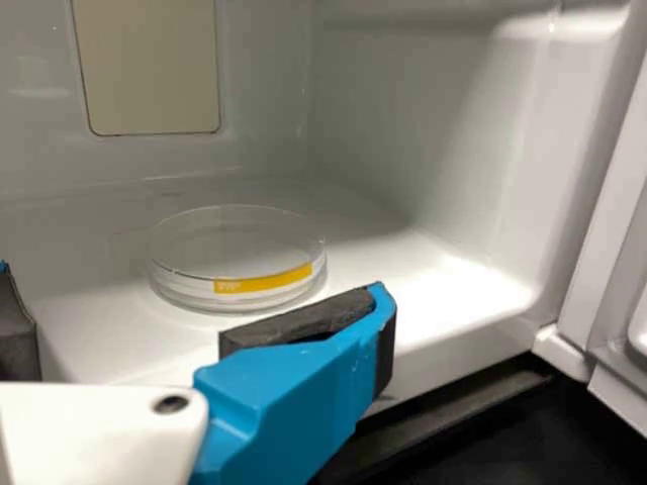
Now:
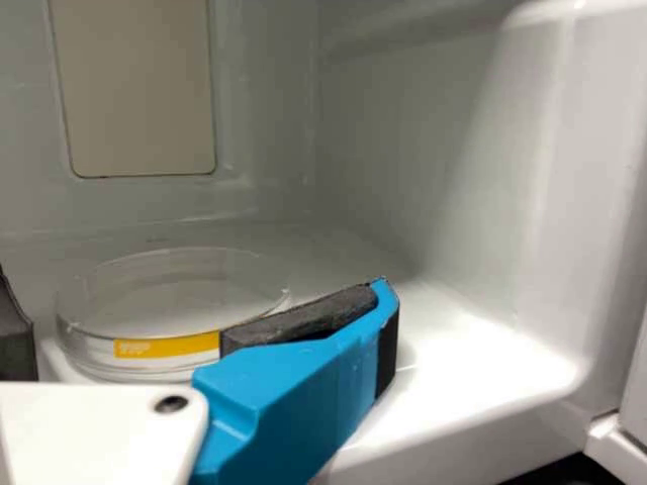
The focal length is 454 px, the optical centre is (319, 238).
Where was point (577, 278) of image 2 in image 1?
[536, 230]
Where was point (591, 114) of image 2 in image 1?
[556, 115]
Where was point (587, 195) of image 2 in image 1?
[548, 172]
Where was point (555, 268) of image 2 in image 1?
[521, 222]
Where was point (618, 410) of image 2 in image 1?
[557, 320]
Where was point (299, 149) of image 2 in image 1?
[294, 109]
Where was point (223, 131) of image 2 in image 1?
[227, 93]
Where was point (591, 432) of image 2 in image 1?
[537, 337]
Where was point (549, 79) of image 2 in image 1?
[526, 84]
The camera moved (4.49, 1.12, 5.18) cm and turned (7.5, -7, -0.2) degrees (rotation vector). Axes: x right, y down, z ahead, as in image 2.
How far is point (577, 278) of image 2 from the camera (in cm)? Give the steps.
Match in image 1: (536, 230)
Lens distortion: small
Without the rotation = (536, 230) rotated by (-7.5, 7, 0.2) degrees = (610, 292)
Disparity in x = 610 - 577 = 33 px
Pixels from centre = 610 - 319 = 291 px
Depth = (focal length * move right - pixels from centre * move ahead) / disparity = (454 * 4.49 - 291 * 5.18) / 33 = (2038.46 - 1507.38) / 33 = 531.08 / 33 = 16.1 cm
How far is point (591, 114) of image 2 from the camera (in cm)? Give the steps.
Match in image 1: (556, 115)
Lens distortion: small
Without the rotation = (556, 115) rotated by (-7.5, 7, 0.2) degrees = (624, 171)
Disparity in y = 171 - 114 = 57 px
Pixels from centre = 171 - 238 = -67 px
Depth = (focal length * move down - pixels from centre * move ahead) / disparity = (454 * 1.12 - (-67) * 5.18) / 57 = (508.48 - (-347.06)) / 57 = 855.54 / 57 = 15.0 cm
